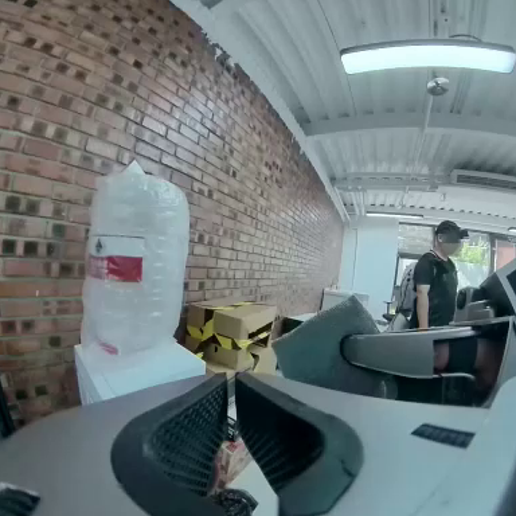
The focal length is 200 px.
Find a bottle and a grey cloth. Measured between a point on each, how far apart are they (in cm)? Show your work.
Bottle: pixel (140, 215), depth ≈ 41.0 cm
Grey cloth: pixel (309, 351), depth ≈ 16.7 cm
Difference in the image plane ≈ 32.8 cm
Depth difference = 41.0 - 16.7 = 24.3 cm
Distance = √(difference in the image plane² + depth difference²) = √(32.8² + 24.3²) = 40.8 cm
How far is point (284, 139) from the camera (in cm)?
163.8
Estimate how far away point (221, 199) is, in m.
1.073
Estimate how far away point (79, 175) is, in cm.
52.3
